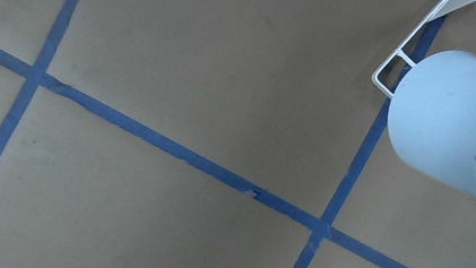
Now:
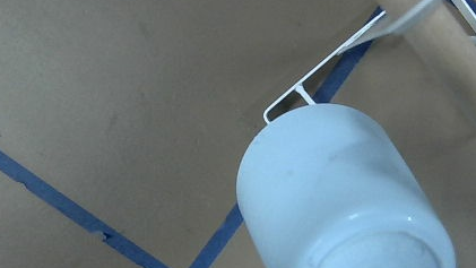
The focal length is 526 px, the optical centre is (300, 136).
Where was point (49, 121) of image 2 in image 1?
[200, 106]
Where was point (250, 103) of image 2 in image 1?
[359, 70]
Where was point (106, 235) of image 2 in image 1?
[256, 193]
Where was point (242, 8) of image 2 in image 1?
out of view
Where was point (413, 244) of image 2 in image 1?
out of view
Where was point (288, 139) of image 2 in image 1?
[437, 75]
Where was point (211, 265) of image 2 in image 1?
[343, 206]
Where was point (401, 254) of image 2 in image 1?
out of view
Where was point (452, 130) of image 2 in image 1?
out of view
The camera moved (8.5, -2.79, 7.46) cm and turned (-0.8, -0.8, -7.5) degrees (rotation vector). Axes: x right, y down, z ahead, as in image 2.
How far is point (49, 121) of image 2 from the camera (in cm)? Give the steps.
Match in image 1: (200, 106)
Lens distortion: small
Corrected for the turn = (200, 106) rotated by (0.8, 0.8, 7.5) degrees = (213, 86)
Disparity in x = 213 - 49 = 164 px
Pixels from centre = 213 - 300 = -87 px
Depth = (focal length * move right - pixels from centre * move ahead) / disparity = (526 * 8.5 - (-87) * 7.46) / 164 = (4471 - (-649.02)) / 164 = 5120.02 / 164 = 31.2 cm
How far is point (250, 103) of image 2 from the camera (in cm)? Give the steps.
Match in image 1: (359, 70)
Lens distortion: small
Corrected for the turn = (359, 70) rotated by (0.8, 0.8, 7.5) degrees = (375, 71)
Disparity in x = 375 - 250 = 125 px
Pixels from centre = 375 - 300 = 75 px
Depth = (focal length * move right - pixels from centre * move ahead) / disparity = (526 * 8.5 - 75 * 7.46) / 125 = (4471 - 559.5) / 125 = 3911.5 / 125 = 31.3 cm
